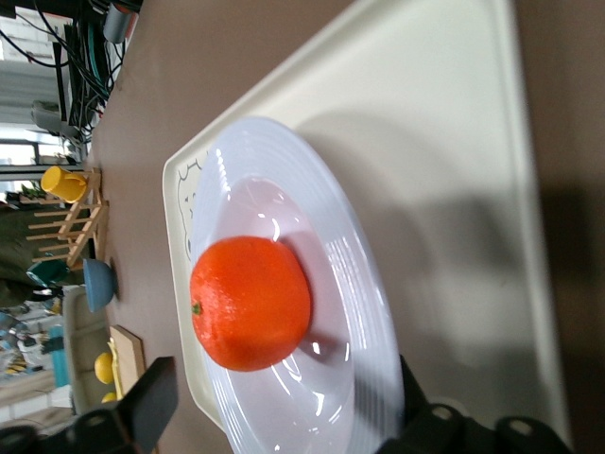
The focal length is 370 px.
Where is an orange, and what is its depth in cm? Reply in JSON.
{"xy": [250, 297], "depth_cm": 17.1}
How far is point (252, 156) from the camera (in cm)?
17.7
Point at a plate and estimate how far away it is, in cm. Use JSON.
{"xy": [333, 397], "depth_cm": 18.7}
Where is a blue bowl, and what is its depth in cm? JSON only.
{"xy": [99, 276], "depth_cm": 87.5}
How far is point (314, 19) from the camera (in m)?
0.197
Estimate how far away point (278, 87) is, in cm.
21.3
